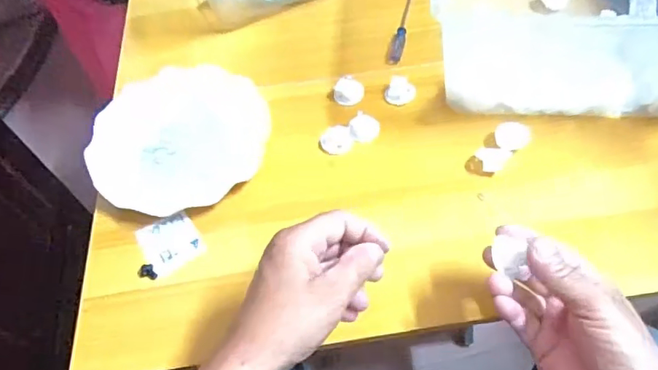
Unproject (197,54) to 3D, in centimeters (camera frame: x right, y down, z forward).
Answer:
(-15.8, -15.8, 62.6)

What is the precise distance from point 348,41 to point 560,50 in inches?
9.47

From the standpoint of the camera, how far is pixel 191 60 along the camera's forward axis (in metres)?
0.62

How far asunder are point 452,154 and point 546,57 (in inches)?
6.25

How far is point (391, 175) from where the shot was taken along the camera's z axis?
1.716 ft

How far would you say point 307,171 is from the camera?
518 millimetres

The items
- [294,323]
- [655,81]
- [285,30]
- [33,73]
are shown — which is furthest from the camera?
[33,73]

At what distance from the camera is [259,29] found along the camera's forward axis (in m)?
0.64

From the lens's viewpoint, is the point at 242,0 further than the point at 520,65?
Yes

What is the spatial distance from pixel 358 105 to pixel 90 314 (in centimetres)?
32.7

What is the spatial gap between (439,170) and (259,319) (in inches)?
10.51

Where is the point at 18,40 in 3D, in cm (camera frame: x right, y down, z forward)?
(-78.7, -36.8, 133.3)

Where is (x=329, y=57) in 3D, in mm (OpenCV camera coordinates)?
(2, -153, 614)

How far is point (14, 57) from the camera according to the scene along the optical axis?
1329 millimetres

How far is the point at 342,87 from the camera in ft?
1.84

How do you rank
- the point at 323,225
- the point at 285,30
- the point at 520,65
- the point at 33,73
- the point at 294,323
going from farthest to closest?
1. the point at 33,73
2. the point at 285,30
3. the point at 520,65
4. the point at 323,225
5. the point at 294,323

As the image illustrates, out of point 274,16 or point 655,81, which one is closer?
point 655,81

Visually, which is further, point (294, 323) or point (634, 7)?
point (634, 7)

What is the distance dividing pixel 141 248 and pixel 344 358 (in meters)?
0.52

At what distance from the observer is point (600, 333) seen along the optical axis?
316mm

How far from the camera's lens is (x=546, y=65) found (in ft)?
1.79

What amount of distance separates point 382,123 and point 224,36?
23.9cm

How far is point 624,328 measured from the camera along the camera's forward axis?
12.31 inches
